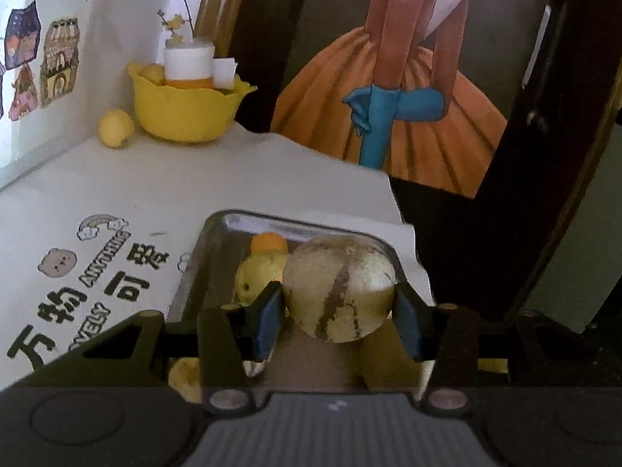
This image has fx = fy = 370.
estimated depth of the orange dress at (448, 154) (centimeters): 96
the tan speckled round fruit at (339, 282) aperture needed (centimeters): 5
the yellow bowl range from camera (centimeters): 49
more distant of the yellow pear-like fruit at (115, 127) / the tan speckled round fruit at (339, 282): yellow pear-like fruit
